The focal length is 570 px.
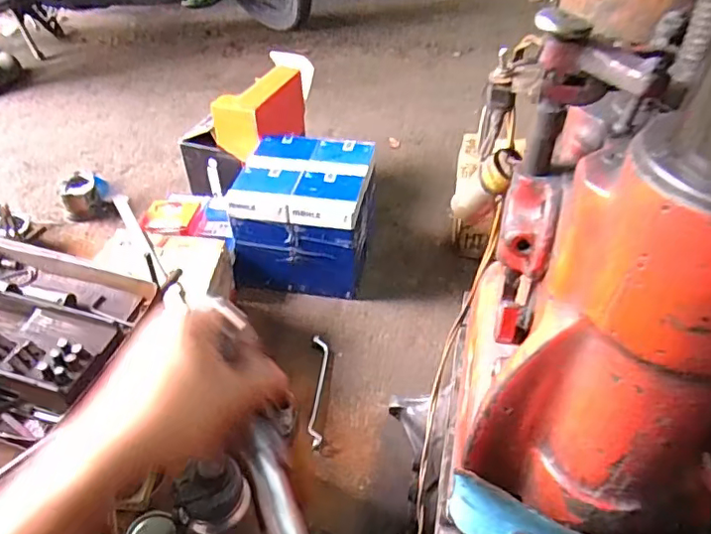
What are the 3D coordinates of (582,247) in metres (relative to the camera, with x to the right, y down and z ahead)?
(0.121, -0.010, 0.315)

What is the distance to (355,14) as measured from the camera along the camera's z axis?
2.290 m

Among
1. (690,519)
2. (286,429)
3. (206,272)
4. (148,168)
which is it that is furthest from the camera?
(148,168)

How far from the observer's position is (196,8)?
2264mm

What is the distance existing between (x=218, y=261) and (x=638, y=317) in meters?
0.770

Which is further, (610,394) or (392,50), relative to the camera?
(392,50)

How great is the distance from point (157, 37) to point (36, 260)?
1.751m

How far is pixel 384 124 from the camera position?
5.406 feet

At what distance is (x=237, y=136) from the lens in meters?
1.162

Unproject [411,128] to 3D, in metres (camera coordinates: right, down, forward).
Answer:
(0.155, -0.391, 1.632)

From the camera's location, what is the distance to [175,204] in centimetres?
113.5

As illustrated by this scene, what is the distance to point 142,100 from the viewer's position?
1.771 m

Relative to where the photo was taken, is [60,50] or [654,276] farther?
[60,50]

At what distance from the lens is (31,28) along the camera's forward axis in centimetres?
209.2

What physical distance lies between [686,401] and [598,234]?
99 millimetres

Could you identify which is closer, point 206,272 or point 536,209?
point 536,209

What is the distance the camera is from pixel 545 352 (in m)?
0.349

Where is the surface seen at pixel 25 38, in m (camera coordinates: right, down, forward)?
(-1.204, -0.833, 2.012)

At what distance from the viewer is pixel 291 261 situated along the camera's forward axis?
1.065 meters

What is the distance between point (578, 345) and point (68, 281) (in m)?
0.558

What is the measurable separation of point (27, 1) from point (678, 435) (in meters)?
2.215

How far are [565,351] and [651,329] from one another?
0.068m

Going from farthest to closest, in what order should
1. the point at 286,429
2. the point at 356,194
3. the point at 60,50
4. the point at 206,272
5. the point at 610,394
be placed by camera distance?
the point at 60,50 → the point at 356,194 → the point at 206,272 → the point at 286,429 → the point at 610,394
